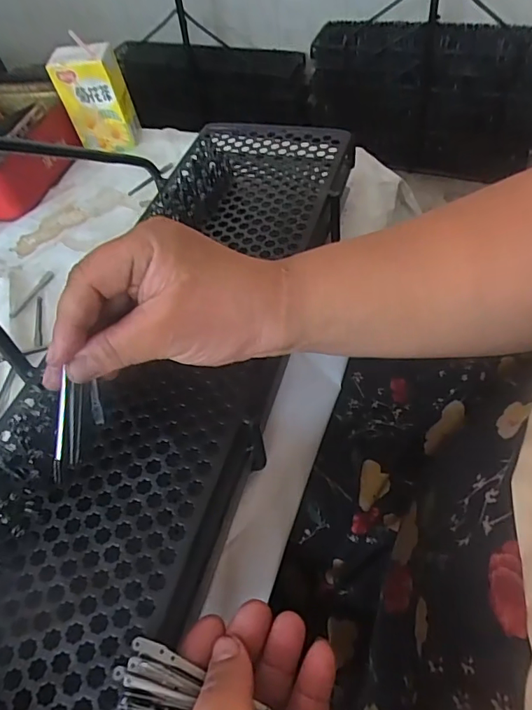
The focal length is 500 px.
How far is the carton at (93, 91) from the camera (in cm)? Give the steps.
Edges: (69, 31), (117, 152)
Actual size ≈ 14.8 cm
Size in pixels = √((117 - 69)² + (152 - 31)²) = 130 px
Depth = focal length · actual size / size in pixels = 500 · 14.8 / 130 = 56.9 cm
